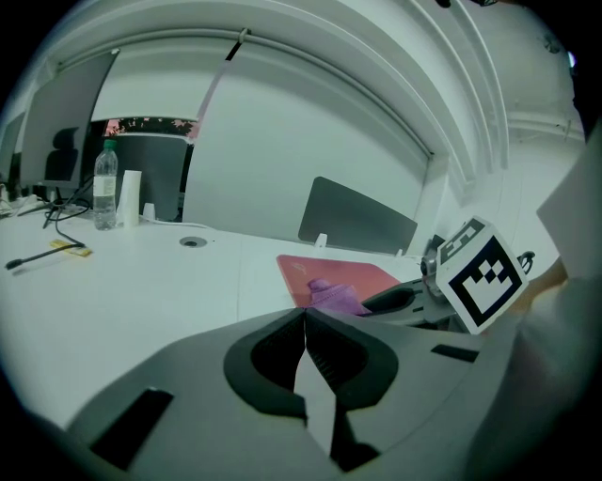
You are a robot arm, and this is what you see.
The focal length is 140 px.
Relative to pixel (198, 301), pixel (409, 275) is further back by 35 centimetres.
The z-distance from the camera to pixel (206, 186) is 56 centimetres.
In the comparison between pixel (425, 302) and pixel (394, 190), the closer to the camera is pixel (425, 302).
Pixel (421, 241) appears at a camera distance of 107 centimetres.
